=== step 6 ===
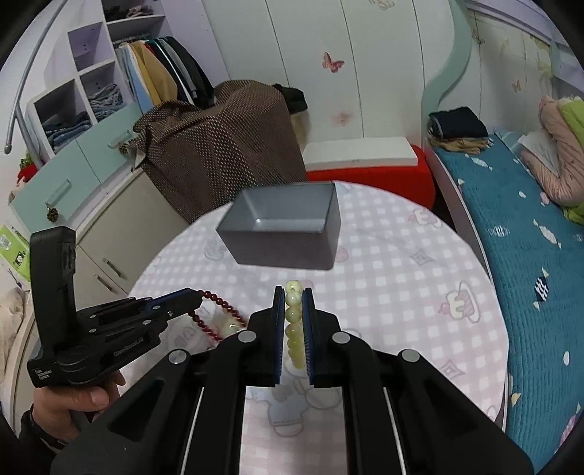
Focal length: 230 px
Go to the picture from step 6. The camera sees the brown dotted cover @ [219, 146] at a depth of 65.0 centimeters.
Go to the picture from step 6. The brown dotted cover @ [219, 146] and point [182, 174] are 25.5 centimeters apart.
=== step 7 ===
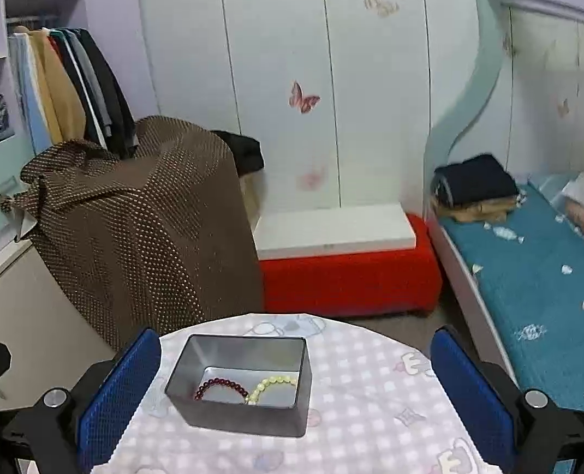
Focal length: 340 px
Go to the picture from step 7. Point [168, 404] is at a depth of 37.1 centimeters.
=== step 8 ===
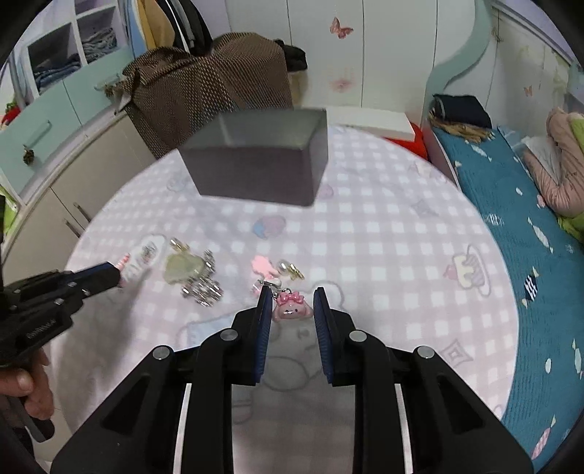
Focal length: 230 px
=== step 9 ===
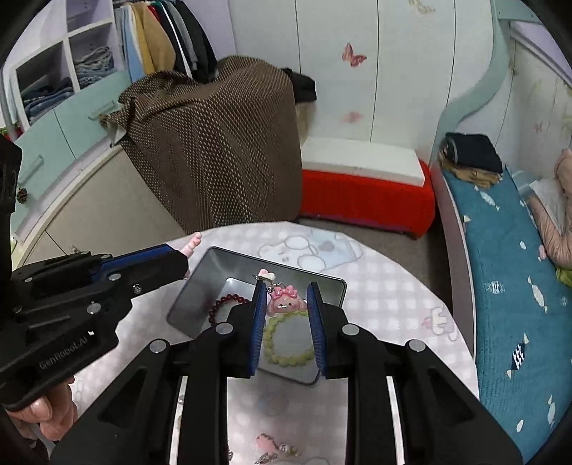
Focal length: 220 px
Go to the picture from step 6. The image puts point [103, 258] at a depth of 60.5 centimeters.
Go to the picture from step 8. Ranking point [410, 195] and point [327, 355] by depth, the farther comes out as point [410, 195].
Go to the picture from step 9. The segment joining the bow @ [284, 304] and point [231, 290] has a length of 14.7 centimeters.
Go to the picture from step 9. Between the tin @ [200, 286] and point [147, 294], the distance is 12.7 centimeters.
